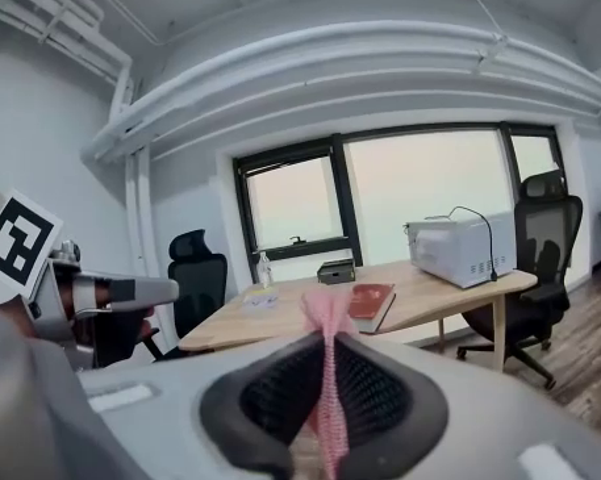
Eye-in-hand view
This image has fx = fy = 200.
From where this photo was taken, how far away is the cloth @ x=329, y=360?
0.10 m.
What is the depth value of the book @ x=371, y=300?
0.62 m.
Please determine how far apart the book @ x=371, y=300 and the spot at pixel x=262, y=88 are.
1.34 m.
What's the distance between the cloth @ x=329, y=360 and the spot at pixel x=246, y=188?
1.80 m.
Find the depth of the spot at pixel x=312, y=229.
1.71 m.
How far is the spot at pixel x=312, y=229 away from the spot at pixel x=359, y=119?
0.97 m.
